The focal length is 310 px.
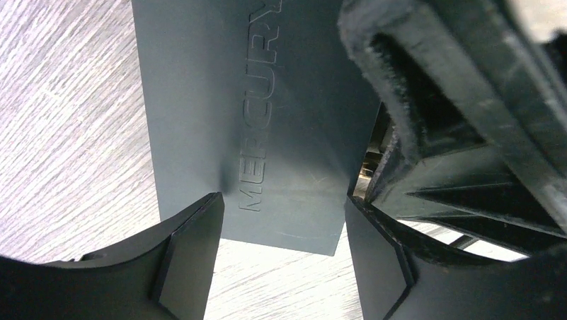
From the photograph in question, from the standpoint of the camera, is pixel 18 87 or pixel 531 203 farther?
pixel 18 87

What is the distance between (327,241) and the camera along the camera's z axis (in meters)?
0.166

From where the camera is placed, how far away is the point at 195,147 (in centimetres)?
14.4

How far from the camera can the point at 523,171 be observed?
60 mm

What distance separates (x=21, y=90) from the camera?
6.49 inches

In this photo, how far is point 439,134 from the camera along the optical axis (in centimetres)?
7.5

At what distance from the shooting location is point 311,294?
0.764 feet

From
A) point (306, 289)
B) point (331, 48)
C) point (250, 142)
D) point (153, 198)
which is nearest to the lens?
point (331, 48)

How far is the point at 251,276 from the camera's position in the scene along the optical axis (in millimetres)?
228

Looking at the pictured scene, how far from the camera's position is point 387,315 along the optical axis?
86 millimetres

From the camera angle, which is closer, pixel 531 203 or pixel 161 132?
pixel 531 203

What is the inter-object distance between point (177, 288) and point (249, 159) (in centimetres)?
6.9

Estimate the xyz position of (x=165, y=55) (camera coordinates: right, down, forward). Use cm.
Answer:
(-4.7, -4.2, 12.2)

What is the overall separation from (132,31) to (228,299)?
8.07 inches

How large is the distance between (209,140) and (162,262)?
0.236 feet

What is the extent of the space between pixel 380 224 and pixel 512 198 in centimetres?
3.8

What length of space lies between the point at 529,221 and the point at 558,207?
0.025 meters

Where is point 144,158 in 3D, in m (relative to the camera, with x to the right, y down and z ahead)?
(-0.082, -0.001, 0.181)

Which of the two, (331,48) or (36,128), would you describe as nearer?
(331,48)

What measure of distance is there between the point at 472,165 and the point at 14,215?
0.928ft

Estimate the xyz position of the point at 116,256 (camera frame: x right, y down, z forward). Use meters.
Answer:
(-0.039, 0.022, 0.071)

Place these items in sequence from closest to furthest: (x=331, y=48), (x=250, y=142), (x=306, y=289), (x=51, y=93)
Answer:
(x=331, y=48), (x=250, y=142), (x=51, y=93), (x=306, y=289)

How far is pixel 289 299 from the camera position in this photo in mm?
239
